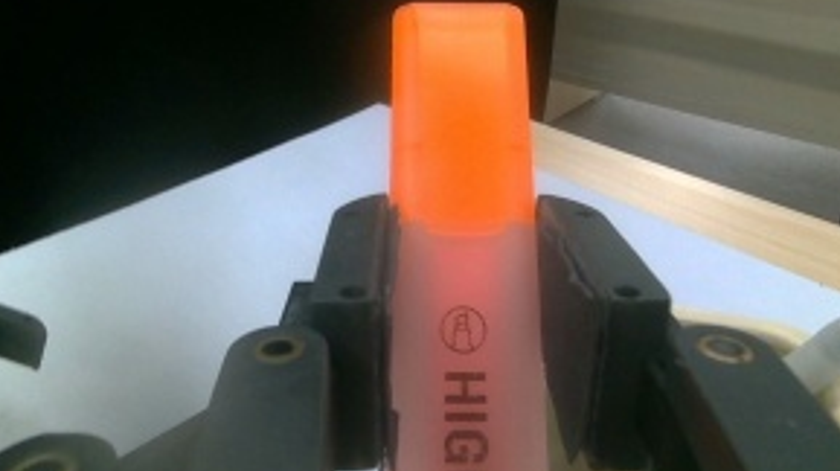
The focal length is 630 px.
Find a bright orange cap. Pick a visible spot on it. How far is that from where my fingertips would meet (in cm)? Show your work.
Where the fingertips would meet: pixel (455, 248), depth ≈ 11.2 cm
Bright orange cap: pixel (460, 155), depth ≈ 8.5 cm
Ahead = object depth − fingertip depth = 8.5 − 11.2 = -2.7 cm
Right of the fingertips ≈ -0.1 cm
Down from the fingertips ≈ -1.4 cm
Straight-line distance = √(ahead² + right² + down²) = √((-2.7)² + (-0.1)² + (-1.4)²) = 3.0 cm
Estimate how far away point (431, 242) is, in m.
0.08
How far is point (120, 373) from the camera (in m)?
0.34
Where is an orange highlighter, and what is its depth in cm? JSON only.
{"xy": [469, 457], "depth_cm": 7.5}
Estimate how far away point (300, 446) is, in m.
0.05
